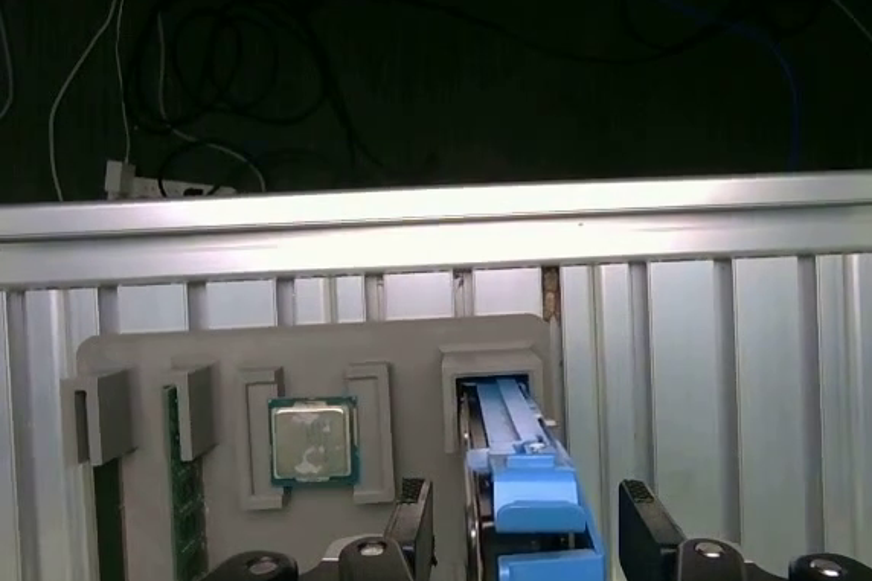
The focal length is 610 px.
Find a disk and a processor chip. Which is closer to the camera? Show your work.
Disk: at (517, 465), depth ≈ 13.2 cm
Processor chip: at (316, 441), depth ≈ 25.1 cm
Compare the depths: 13.2 < 25.1
Closer to the camera: disk
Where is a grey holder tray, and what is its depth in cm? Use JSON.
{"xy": [305, 346], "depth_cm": 26.3}
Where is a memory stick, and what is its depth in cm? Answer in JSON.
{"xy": [186, 484], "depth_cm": 24.5}
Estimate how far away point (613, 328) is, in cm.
27.6
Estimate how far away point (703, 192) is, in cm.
27.4
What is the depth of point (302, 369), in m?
0.261
